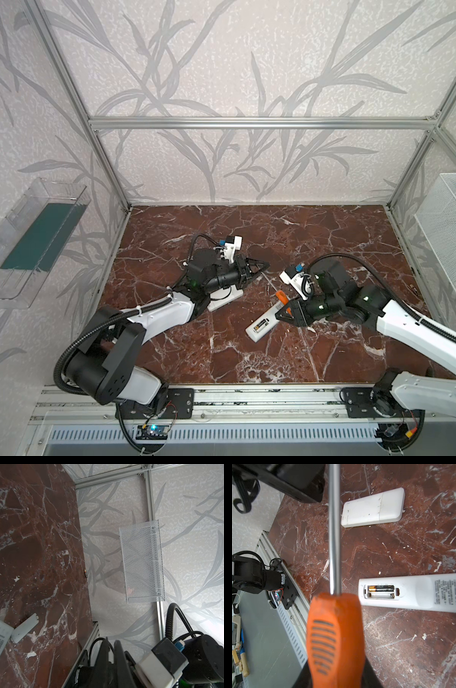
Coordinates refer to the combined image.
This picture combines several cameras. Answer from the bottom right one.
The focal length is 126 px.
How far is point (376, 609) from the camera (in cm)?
24.1
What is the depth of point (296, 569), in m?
0.41
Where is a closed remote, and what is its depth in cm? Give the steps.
Pixel: (372, 507)
Edges: (371, 495), (375, 524)
Span in pixels = √((375 - 371)² + (524 - 495)²) = 29 px
True span ≈ 5.6 cm
Depth = focal length · true span / span in pixels = 126 · 5.6 / 29 = 24.3 cm
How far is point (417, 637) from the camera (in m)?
0.20
